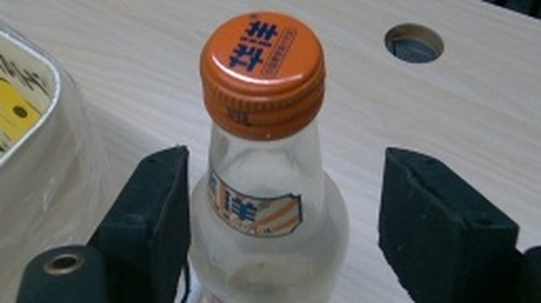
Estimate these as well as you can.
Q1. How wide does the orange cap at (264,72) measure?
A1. Around 0.025 metres

